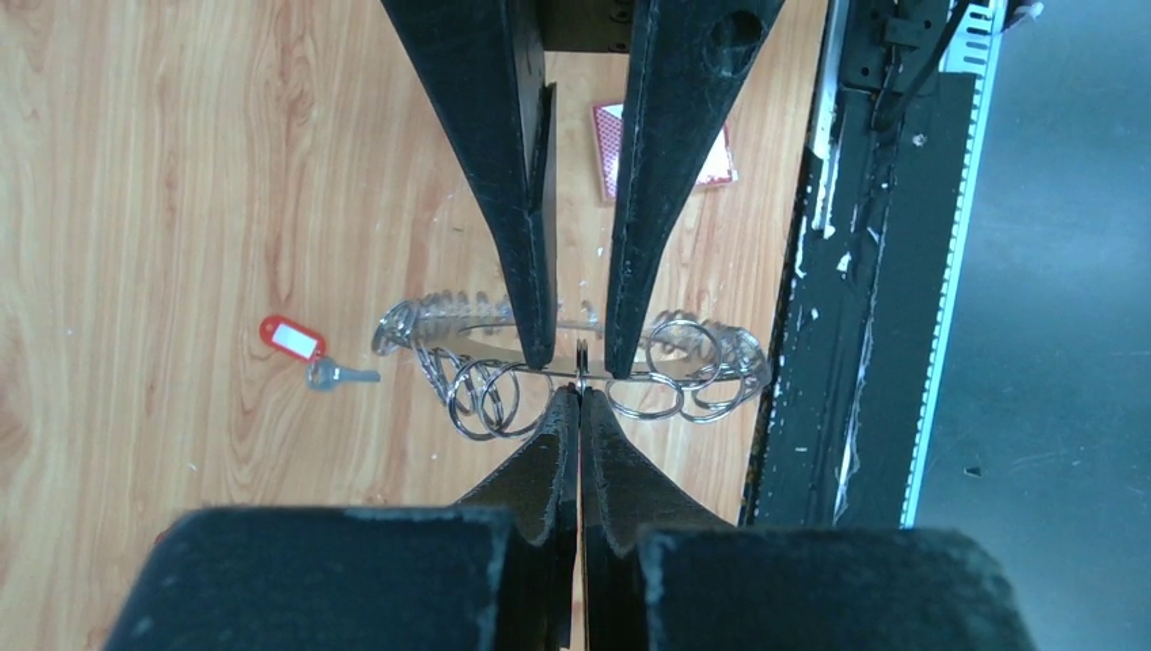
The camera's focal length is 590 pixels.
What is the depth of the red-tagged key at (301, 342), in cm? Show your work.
Real size ≈ 4.8 cm
Edges: (262, 324), (324, 353)
Apparent size = √((324 - 262)² + (353 - 324)²) = 68 px
Distance from the camera = focal length · real size / apparent size = 590 · 4.8 / 68 = 41.6 cm
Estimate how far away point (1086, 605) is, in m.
0.478
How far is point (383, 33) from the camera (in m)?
0.406
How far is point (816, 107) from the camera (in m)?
0.435
